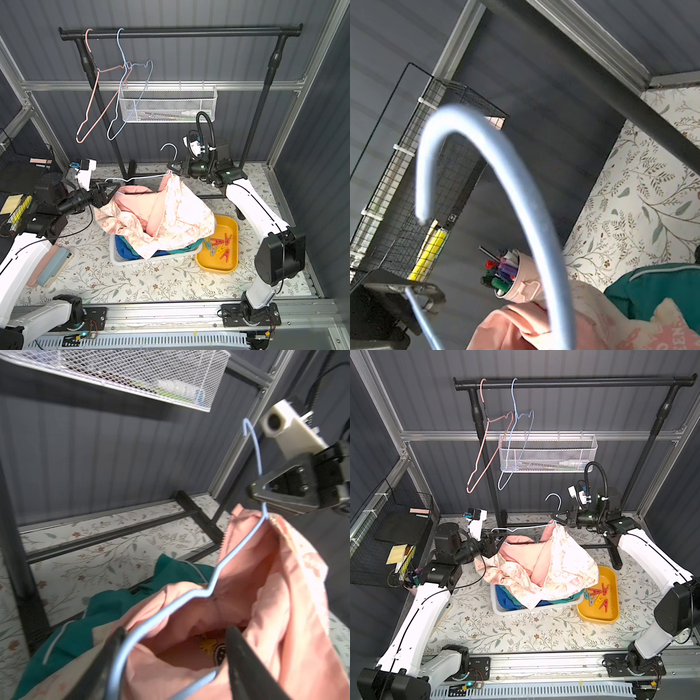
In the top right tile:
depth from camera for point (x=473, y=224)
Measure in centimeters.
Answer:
73.1 centimeters
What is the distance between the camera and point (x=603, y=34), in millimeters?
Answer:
732 millimeters
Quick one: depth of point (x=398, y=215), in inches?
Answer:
26.2 inches
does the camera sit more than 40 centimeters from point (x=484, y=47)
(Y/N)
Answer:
Y
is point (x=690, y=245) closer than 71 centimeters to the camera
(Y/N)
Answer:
Y
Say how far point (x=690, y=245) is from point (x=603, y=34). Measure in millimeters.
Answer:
455 millimeters
